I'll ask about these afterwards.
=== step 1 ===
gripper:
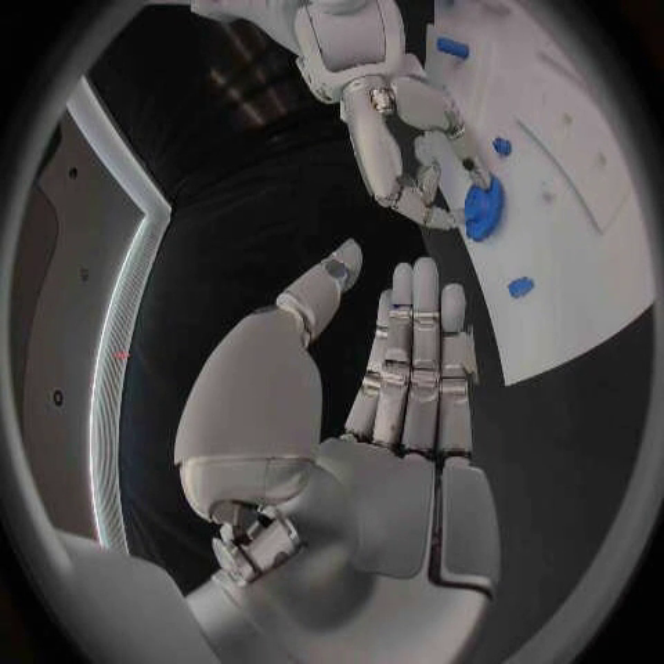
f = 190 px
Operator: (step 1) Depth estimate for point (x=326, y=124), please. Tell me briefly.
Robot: 99.2 cm or so.
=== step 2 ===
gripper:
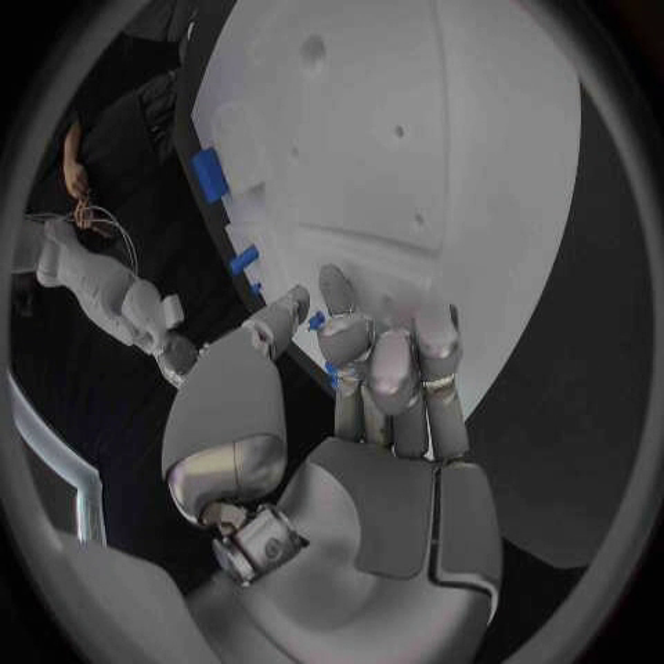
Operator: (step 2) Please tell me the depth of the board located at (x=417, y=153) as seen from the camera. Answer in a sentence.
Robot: The board located at (x=417, y=153) sits about 5.9 cm away.
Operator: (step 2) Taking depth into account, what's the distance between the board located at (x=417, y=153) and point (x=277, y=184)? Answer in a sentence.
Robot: They're about 12.2 cm apart.
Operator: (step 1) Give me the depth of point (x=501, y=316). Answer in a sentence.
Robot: The depth is 17.7 cm.
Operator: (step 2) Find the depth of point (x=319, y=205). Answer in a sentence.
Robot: That's 11.2 cm.
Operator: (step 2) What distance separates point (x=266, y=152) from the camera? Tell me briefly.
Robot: Around 12.3 cm.
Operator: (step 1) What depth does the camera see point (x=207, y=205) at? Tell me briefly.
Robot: Approximately 109.5 cm.
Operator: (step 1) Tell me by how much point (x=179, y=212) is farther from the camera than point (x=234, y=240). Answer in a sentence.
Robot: My estimate is 21.6 cm.
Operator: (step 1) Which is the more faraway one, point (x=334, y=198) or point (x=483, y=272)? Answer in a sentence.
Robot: Point (x=334, y=198), it's more distant.
